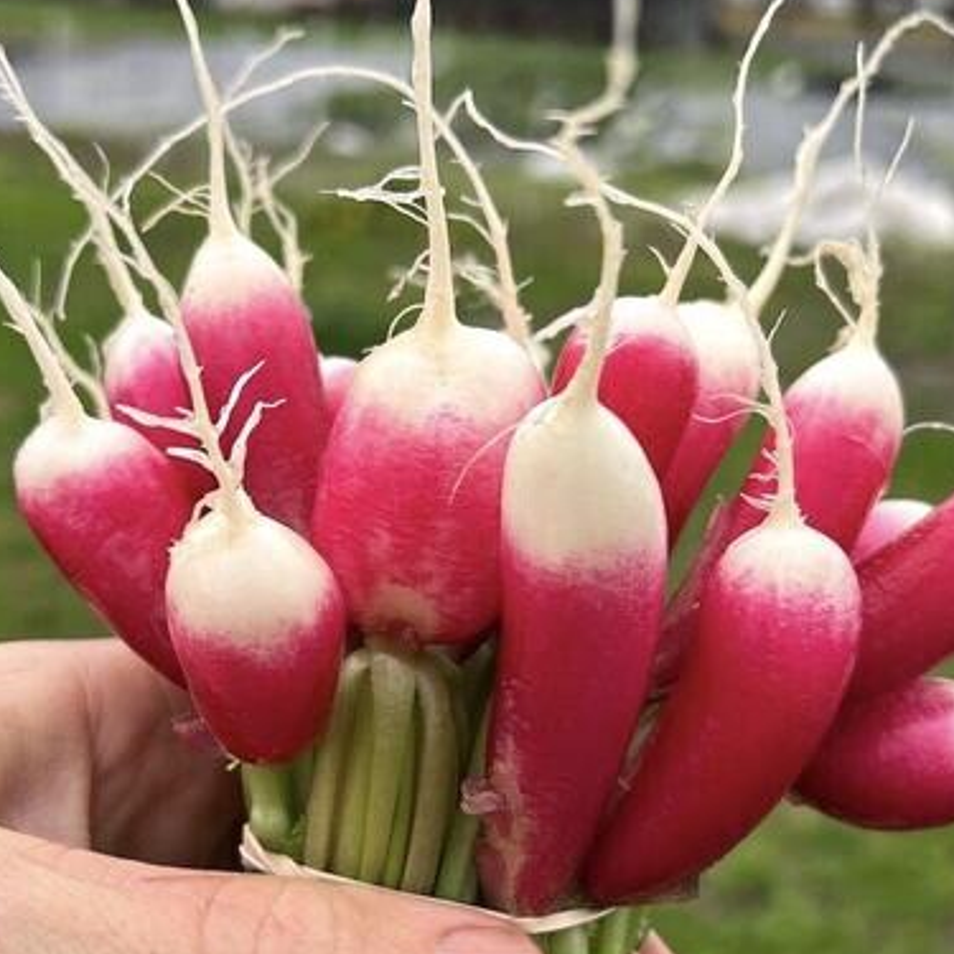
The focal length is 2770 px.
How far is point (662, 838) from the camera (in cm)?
35.0
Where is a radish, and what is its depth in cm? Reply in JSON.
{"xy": [571, 601], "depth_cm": 32.5}
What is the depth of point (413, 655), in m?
0.349
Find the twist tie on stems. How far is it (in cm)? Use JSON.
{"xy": [538, 929], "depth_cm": 35.6}
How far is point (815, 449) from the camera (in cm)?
37.0
